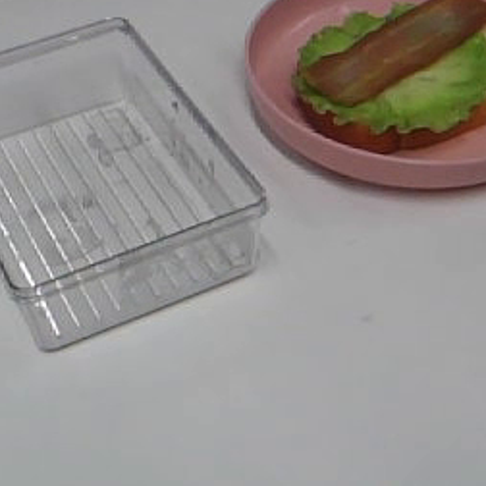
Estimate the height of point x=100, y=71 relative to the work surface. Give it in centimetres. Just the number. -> 2.3
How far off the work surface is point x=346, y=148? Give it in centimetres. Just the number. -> 2.8
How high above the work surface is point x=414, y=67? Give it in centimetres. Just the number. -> 3.2
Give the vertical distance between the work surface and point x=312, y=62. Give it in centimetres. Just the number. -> 2.9
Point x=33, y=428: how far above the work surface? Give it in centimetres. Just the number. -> 0.0
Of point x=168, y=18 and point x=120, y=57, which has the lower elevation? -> point x=168, y=18
